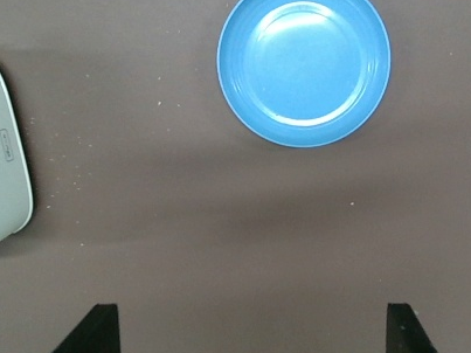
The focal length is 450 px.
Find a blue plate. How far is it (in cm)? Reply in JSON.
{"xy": [304, 52], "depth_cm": 52.8}
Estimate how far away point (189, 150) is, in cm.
55.9
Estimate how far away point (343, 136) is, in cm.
53.7
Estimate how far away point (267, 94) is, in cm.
53.7
